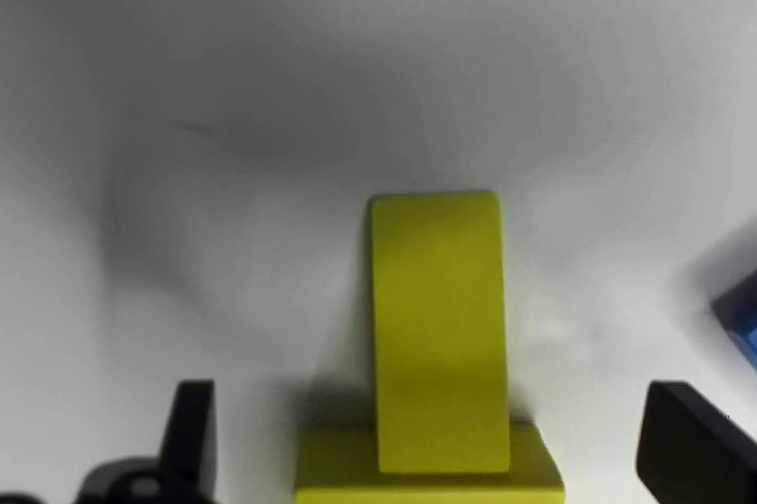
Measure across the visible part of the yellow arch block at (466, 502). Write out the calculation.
Physical size ≈ 6.0 cm
Edges: (294, 502), (563, 502)
Size in pixels = 563 − 294 = 269 px
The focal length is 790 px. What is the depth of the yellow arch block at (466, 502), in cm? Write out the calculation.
Depth = focal length × physical size ÷ size in pixels = 790 × 6.0 ÷ 269 = 17.6 cm
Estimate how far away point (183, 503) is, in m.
0.112
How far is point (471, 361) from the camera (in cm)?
18.5
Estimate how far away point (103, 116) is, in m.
0.183
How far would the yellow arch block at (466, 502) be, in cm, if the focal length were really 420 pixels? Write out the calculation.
Depth = focal length × physical size ÷ size in pixels = 420 × 6.0 ÷ 269 = 9.4 cm
